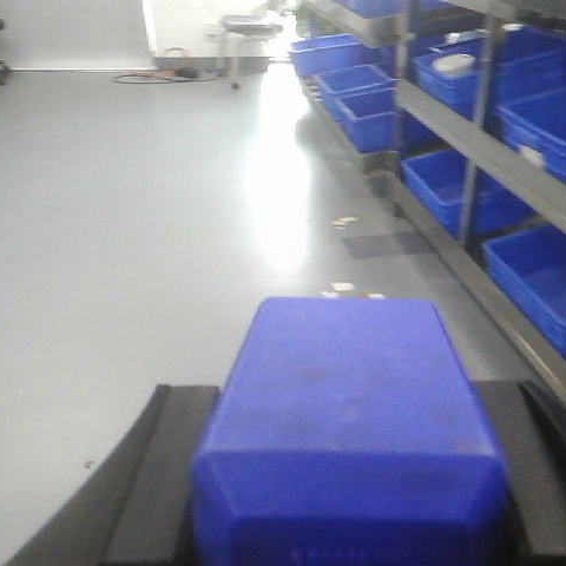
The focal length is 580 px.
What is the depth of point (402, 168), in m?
2.122
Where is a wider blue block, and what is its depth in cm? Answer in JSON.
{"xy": [350, 451], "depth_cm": 8.1}
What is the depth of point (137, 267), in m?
2.040
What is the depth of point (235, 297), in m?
1.899
